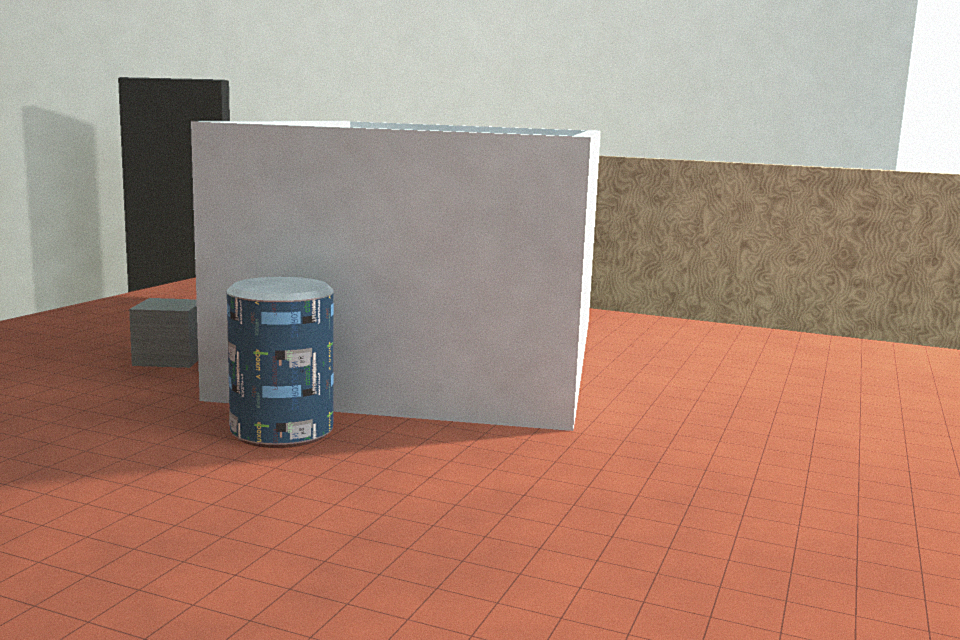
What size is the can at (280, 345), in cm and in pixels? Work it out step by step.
Real size ≈ 12.0 cm
Edge pixels: (280, 277), (280, 447)
Size in pixels = 447 - 277 = 170 px
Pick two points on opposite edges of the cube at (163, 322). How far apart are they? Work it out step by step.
Real size ≈ 6.4 cm
Edge pixels: (163, 298), (163, 366)
Size in pixels = 366 - 298 = 68 px
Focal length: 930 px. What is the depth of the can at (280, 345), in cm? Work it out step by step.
Distance = focal length * real size / size in pixels = 930 * 12.0 / 170 = 65.6 cm
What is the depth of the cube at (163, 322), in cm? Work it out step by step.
Distance = focal length * real size / size in pixels = 930 * 6.4 / 68 = 87.5 cm
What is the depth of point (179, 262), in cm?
310.9
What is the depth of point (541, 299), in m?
0.69
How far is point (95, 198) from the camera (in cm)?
374.7
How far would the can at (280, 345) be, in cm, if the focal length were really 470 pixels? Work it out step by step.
Distance = focal length * real size / size in pixels = 470 * 12.0 / 170 = 33.2 cm
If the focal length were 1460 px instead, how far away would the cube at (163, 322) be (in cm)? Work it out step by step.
Distance = focal length * real size / size in pixels = 1460 * 6.4 / 68 = 137.4 cm
